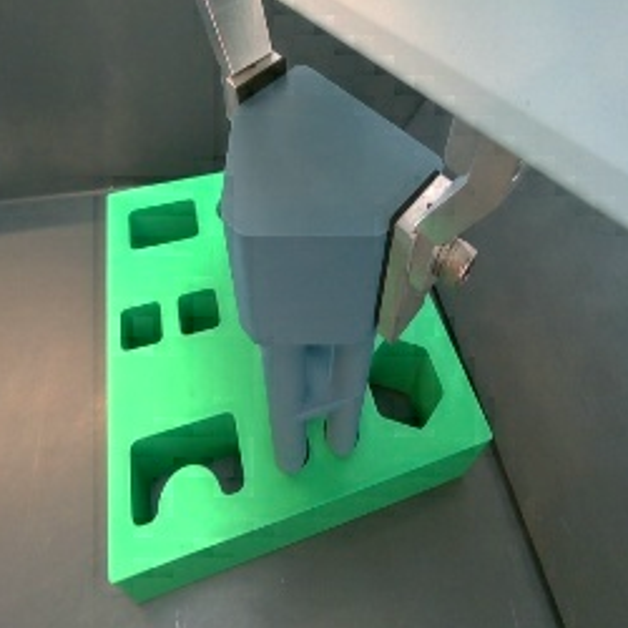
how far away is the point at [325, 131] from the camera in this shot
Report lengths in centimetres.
13.2 centimetres
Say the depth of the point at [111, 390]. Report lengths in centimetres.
24.2 centimetres
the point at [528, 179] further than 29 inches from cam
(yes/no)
no
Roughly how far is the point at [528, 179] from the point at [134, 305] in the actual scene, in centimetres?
31.7 centimetres
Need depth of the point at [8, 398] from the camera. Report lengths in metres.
0.286 metres
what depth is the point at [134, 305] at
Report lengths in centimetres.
27.3 centimetres
